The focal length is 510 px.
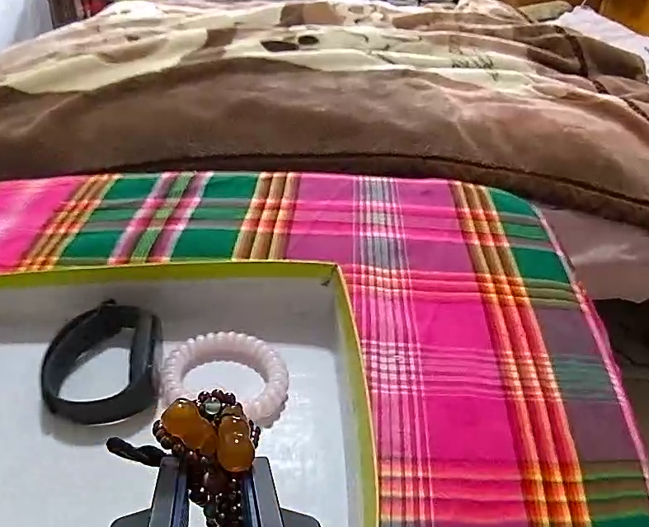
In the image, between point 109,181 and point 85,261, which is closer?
point 85,261

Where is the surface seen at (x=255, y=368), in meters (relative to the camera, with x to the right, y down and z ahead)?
(-0.030, 0.046, 0.220)

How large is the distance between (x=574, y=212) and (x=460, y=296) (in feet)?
1.634

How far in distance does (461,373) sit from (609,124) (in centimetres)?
75.2

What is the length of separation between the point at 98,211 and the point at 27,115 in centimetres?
50.2

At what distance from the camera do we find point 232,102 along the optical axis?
27.66 inches

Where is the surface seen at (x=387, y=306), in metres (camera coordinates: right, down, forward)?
(0.033, 0.021, 0.263)

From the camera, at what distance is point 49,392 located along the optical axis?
184mm

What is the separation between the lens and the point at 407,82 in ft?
2.670

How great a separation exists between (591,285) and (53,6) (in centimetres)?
271.5

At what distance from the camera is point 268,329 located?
0.784 ft

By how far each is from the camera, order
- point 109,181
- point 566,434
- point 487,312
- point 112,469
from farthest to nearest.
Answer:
point 109,181 > point 487,312 > point 566,434 > point 112,469

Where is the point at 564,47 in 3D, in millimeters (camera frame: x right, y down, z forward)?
(621, -549, 1090)

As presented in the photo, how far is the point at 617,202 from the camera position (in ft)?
2.174

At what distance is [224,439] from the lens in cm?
10.7

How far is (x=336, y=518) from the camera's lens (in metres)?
0.165

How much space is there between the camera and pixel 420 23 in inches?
46.99

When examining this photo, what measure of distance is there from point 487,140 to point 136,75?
0.546 metres

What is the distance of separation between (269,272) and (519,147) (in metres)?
0.575

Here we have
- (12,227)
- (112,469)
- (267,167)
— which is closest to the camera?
(112,469)

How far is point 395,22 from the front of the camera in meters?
1.194

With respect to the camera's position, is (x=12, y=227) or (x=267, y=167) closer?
(x=12, y=227)
